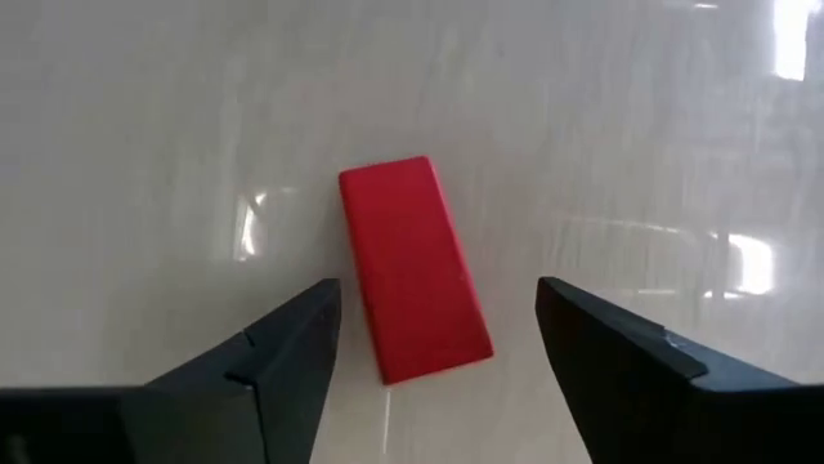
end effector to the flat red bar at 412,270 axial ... 7 mm
